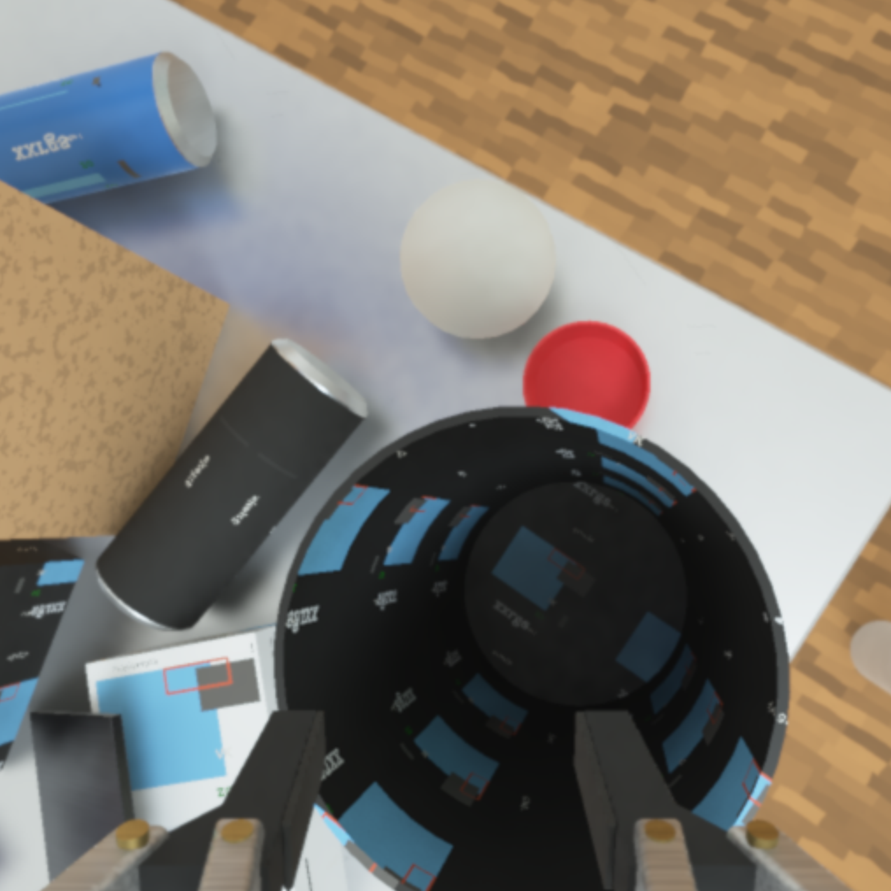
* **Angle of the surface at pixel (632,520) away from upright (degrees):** 90°
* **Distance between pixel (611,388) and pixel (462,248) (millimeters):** 97 millimeters
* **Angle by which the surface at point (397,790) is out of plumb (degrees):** 2°
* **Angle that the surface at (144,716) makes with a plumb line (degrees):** 90°
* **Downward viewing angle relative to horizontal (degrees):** 76°
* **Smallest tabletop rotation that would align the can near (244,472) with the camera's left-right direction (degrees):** 49°
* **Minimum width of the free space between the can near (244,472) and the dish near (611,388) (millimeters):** 71 millimeters
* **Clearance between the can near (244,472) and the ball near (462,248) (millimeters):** 46 millimeters
